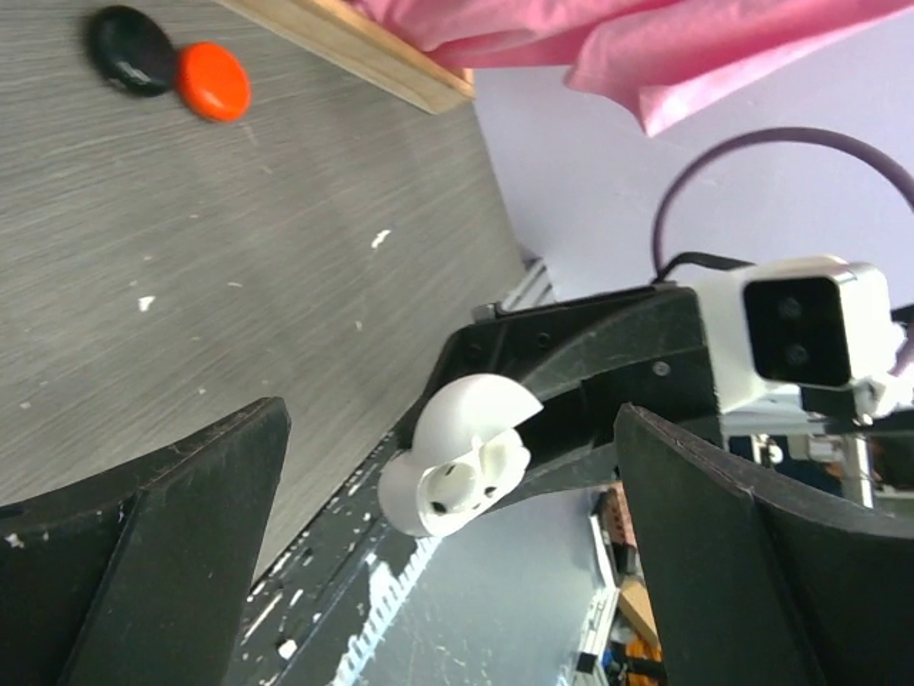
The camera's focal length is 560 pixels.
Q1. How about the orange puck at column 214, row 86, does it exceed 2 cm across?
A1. Yes.

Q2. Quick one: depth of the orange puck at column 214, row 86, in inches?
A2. 14.1 in.

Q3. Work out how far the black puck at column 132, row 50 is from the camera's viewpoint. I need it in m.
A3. 0.315 m.

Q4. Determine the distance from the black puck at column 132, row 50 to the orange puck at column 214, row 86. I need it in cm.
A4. 5.2 cm.

